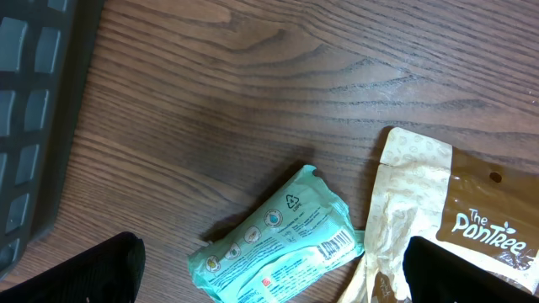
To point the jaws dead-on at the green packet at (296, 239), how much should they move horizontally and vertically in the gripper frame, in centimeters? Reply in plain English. In the gripper's frame, pointing the fingers straight at the green packet at (296, 239) calls for a shift of 1.9cm to the right and 6.9cm down.
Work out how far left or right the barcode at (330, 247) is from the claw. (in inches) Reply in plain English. The horizontal offset in the image from the tool tip to the barcode at (330, 247) is 1.7in to the right.
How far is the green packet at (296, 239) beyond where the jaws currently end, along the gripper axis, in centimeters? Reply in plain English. The along-axis distance from the fingertips to the green packet at (296, 239) works out to 7.6cm.
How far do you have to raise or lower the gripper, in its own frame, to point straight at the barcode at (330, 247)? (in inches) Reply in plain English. The gripper's vertical error to the barcode at (330, 247), expressed in its own frame, is 3.0in down.
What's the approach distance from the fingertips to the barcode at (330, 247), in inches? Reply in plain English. The forward distance from the fingertips along the approach axis to the barcode at (330, 247) is 3.0in.
